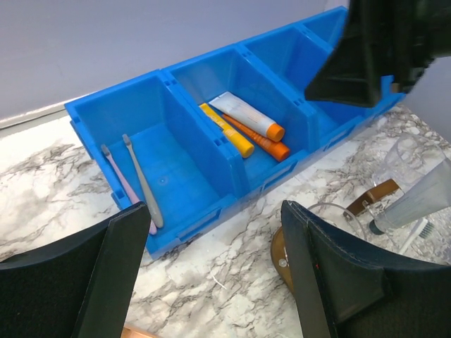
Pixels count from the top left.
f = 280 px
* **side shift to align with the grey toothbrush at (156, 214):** Left 0.101 metres
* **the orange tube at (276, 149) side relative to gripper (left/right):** Right
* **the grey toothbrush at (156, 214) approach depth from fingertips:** 0.139 metres
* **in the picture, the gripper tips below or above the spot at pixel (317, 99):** Below
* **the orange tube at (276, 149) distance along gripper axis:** 0.261 metres
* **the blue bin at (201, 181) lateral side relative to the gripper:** Left
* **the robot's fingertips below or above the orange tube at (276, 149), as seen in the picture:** Below
